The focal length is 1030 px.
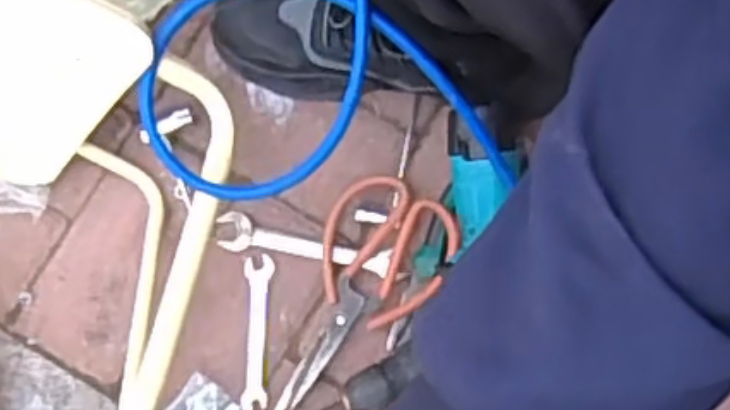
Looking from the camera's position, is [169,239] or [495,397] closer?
[495,397]

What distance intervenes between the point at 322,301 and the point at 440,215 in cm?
11.4

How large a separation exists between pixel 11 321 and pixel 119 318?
0.083 m

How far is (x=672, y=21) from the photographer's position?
33.1cm

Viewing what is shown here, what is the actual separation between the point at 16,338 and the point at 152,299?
11.2cm

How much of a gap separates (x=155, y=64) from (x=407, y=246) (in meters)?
0.237

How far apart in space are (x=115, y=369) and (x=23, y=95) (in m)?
0.221

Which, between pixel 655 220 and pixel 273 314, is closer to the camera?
pixel 655 220

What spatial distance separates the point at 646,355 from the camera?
370 millimetres

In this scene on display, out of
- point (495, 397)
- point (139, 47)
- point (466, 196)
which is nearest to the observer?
point (495, 397)

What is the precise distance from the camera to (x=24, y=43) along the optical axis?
0.694 meters

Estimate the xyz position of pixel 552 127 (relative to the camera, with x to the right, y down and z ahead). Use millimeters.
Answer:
(71, -29, 394)

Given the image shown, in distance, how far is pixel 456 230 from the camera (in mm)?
792

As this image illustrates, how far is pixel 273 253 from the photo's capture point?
0.807 metres

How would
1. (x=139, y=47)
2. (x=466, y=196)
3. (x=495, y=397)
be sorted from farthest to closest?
(x=466, y=196) → (x=139, y=47) → (x=495, y=397)

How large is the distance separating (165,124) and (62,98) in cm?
9.6

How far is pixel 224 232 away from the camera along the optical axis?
2.650 feet

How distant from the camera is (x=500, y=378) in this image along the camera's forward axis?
1.262 ft

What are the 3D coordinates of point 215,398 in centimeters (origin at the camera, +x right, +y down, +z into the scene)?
(-11.4, 14.8, 78.2)

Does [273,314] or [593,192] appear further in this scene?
[273,314]

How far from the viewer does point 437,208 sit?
78.7 cm

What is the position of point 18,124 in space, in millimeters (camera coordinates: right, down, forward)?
(-256, -60, 756)

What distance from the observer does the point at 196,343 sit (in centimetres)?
78.7
